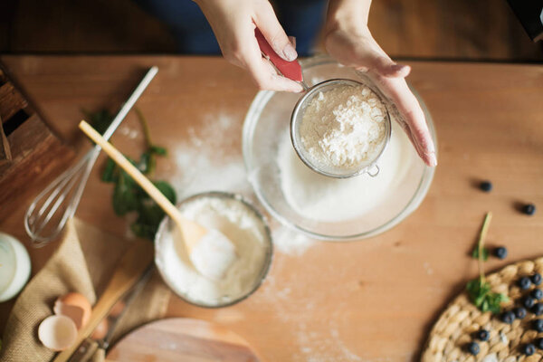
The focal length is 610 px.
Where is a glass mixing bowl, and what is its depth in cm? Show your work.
Pixel: (271, 175)
Endpoints: (244, 122), (407, 214)
Size in pixels = √((407 - 244)² + (214 - 122)²) = 187 px
True size ≈ 23.6 cm
Depth = focal length · true size / size in pixels = 610 · 23.6 / 187 = 77.0 cm
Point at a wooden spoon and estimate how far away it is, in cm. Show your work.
Pixel: (193, 233)
Endpoints: (82, 120), (225, 271)
Size in pixels = √((225 - 82)² + (271 - 120)²) = 208 px
True size ≈ 27.5 cm
Depth = focal length · true size / size in pixels = 610 · 27.5 / 208 = 80.6 cm
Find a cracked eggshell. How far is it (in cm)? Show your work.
Pixel: (57, 332)
Endpoints: (38, 332), (76, 333)
Size in pixels = √((76 - 38)² + (333 - 332)²) = 38 px
True size ≈ 4.9 cm
Depth = focal length · true size / size in pixels = 610 · 4.9 / 38 = 78.7 cm
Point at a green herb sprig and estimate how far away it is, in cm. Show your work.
Pixel: (128, 186)
Endpoints: (107, 110), (153, 239)
Size in pixels = √((153 - 107)² + (239 - 110)²) = 137 px
True size ≈ 18.6 cm
Depth = focal length · true size / size in pixels = 610 · 18.6 / 137 = 82.8 cm
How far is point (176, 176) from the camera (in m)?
0.845
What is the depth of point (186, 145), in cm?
84.7
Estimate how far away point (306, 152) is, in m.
0.678
